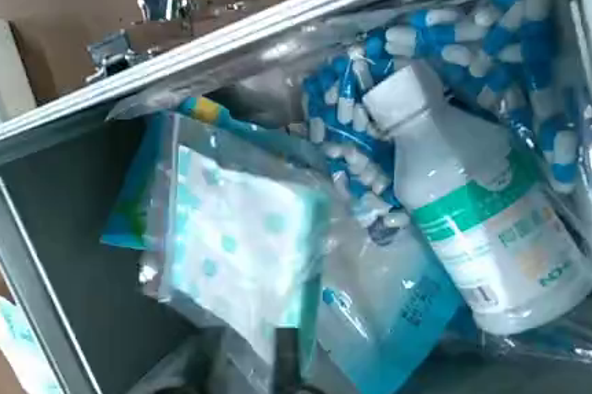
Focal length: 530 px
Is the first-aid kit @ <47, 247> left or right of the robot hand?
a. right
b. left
b.

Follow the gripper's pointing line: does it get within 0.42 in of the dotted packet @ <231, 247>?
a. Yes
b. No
b.

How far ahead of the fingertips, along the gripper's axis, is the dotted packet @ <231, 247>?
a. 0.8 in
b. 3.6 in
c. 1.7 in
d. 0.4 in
c.

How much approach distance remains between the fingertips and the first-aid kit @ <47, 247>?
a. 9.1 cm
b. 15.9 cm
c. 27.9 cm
a.

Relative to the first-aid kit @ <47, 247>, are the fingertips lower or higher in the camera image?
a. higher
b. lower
b.

